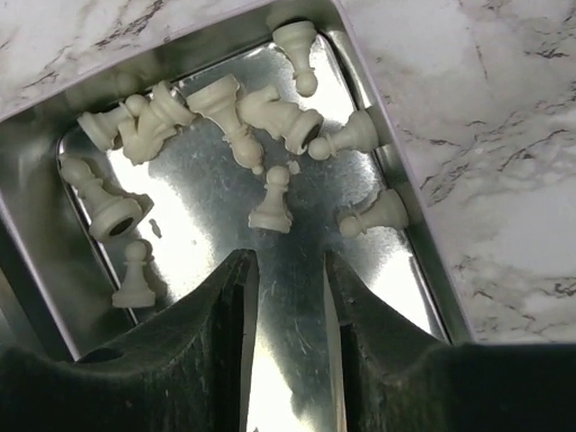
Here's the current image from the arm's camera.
straight-line distance the silver tray at (7,152) to point (478,29) = 0.171 meters.
straight-line distance point (214,199) to point (64,209) = 0.056 meters.
straight-line distance point (566,21) to point (14,163) = 0.204 meters.
straight-line distance point (267,165) to point (224,189) = 0.019 meters.
distance camera to the silver tray at (7,152) = 0.152 meters.
depth reading for point (478,29) = 0.182 meters.
